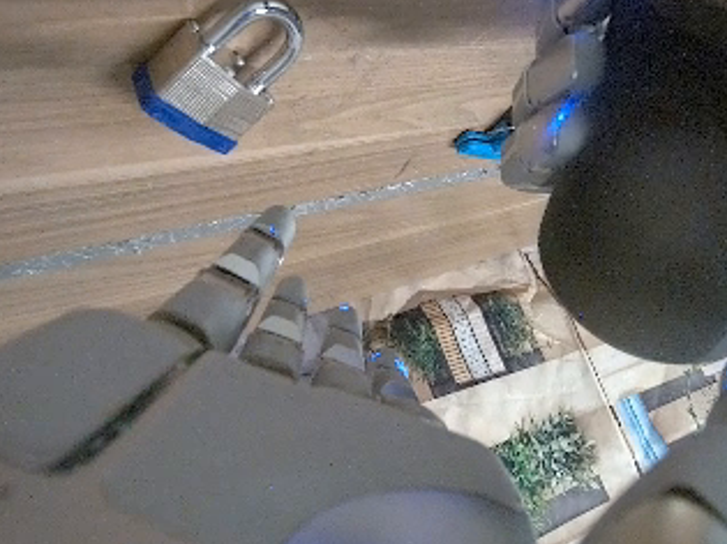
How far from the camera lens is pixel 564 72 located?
5.54 inches

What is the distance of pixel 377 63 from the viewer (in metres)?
0.30

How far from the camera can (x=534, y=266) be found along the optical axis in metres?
0.81

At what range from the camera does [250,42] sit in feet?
0.77

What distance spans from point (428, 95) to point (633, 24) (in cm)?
22.8

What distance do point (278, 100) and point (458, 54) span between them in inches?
4.66

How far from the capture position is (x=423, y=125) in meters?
0.38

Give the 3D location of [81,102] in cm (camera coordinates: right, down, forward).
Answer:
(-12.6, -7.1, 24.0)

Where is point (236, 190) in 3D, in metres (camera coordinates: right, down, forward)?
(-0.083, -0.051, 0.350)

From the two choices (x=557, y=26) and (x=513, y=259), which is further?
(x=513, y=259)

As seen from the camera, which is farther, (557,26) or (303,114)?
(303,114)

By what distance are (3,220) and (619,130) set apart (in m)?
0.30

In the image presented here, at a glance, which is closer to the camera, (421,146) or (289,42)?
(289,42)

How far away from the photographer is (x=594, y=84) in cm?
14.0

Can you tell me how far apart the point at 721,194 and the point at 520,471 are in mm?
597

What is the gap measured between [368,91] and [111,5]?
149 mm

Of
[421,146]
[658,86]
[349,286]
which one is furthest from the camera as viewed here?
[349,286]

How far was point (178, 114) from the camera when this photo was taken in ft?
0.77

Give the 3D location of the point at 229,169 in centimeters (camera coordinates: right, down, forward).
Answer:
(-8.2, -6.0, 32.7)

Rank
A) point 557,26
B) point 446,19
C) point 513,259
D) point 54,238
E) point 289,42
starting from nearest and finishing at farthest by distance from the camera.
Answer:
point 557,26, point 289,42, point 446,19, point 54,238, point 513,259

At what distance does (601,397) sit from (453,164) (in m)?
0.47

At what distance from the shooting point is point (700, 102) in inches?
4.52

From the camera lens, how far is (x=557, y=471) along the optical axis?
2.199 feet
